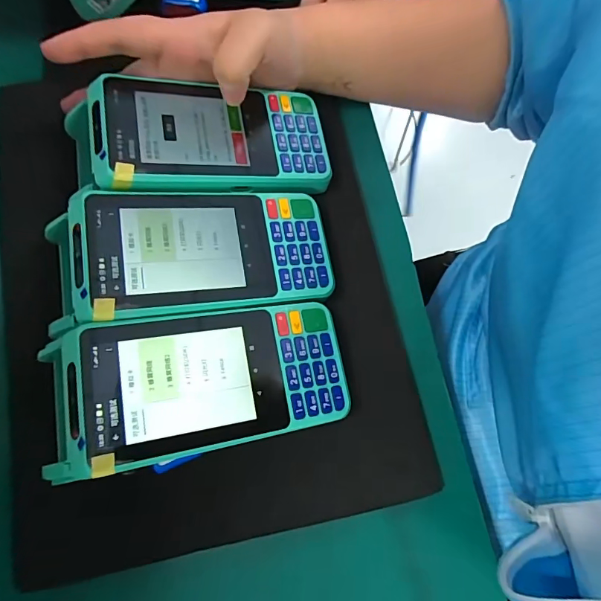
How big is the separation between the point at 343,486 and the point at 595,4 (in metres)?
0.25

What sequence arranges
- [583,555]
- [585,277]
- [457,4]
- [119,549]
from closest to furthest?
[585,277] < [583,555] < [119,549] < [457,4]

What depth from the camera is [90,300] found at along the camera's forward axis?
21.4 centimetres

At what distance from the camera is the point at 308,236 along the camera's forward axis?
0.27 metres

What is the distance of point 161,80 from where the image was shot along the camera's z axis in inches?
10.44

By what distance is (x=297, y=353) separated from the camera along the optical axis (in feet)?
0.80

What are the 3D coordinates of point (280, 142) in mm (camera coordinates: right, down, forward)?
(-14, -105, 278)

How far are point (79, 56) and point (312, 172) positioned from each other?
0.494 ft

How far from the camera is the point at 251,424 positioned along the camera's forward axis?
0.731 feet

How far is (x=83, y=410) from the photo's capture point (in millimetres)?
200

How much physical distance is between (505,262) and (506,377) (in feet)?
0.22

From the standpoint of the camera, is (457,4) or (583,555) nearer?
(583,555)

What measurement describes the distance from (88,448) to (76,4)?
0.32 meters

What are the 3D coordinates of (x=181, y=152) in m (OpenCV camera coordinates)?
(-0.072, -0.090, 0.254)

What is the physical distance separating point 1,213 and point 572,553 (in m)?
0.40

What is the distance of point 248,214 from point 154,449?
0.472 ft

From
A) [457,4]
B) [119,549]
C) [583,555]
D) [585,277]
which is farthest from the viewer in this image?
[457,4]

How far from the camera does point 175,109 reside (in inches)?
10.32

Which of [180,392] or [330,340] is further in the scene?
[330,340]

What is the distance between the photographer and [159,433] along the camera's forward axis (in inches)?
8.18

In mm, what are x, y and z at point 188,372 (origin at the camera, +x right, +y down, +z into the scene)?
(-59, 38, 222)

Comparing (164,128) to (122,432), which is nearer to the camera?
(122,432)

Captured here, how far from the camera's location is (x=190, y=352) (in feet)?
0.74
